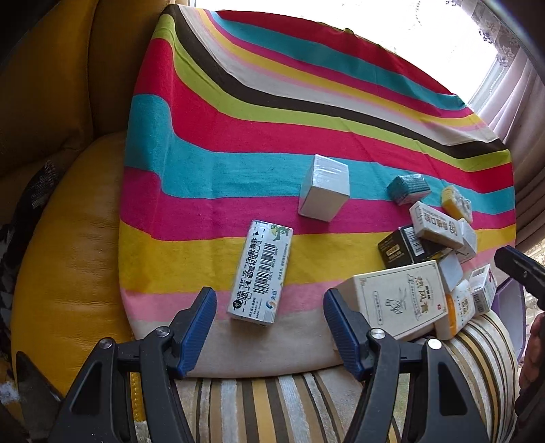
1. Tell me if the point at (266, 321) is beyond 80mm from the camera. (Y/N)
Y
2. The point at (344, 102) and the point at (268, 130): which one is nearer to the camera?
point at (268, 130)
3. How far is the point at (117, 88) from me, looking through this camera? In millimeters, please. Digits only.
148
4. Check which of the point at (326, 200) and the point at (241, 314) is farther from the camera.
point at (326, 200)
